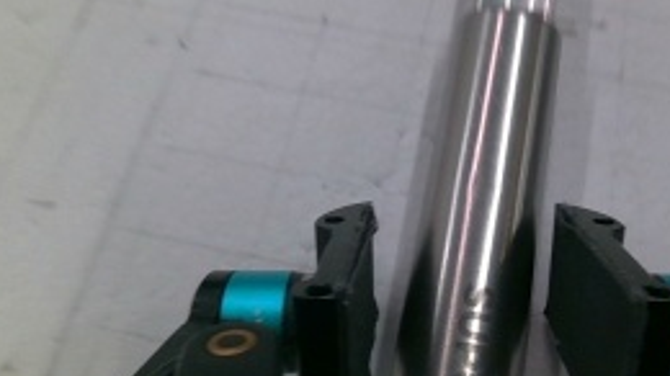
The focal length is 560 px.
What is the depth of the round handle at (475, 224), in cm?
9.3
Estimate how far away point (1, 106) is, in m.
0.12
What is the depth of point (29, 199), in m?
0.12
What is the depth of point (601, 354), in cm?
7.6
